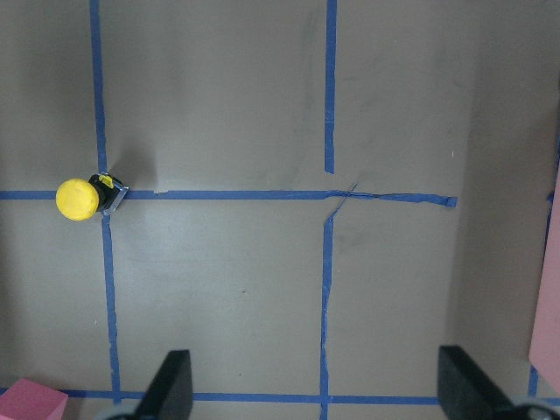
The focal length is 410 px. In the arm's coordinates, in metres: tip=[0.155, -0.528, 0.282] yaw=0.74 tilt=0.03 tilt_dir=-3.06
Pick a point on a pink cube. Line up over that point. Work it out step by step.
Pink cube: at (28, 402)
Spot straight below the gripper: (301, 243)
Gap right in the picture ≈ -0.302 m
Gap up in the picture ≈ -0.167 m
Picture right, in the arm's axes = (cos(yaw), sin(yaw)) = (cos(0.74), sin(0.74)) = (0.738, 0.674)
Picture up, in the arm's axes = (-sin(yaw), cos(yaw)) = (-0.674, 0.738)
Move = gap right × picture right + gap up × picture up = -0.302 × (0.738, 0.674) + (-0.167) × (-0.674, 0.738) = (-0.110, -0.327) m
Goal = tip + move = (0.155, -0.528) + (-0.110, -0.327) = (0.045, -0.855) m
Length of the move = √((-0.110)² + (-0.327)²) = 0.345 m
Already lined up (within 0.02 m)? 0.345 ≥ 0.02, so no
